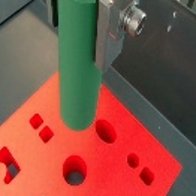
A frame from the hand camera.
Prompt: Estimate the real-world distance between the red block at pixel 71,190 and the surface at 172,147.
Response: 7.8 in.

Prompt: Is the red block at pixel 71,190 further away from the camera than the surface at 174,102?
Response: No.

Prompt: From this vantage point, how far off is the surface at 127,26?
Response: 4.4 in.

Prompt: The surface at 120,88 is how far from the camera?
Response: 18.6 in.

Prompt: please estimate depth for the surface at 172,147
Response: 16.9 in.

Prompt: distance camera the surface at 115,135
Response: 14.8 in.

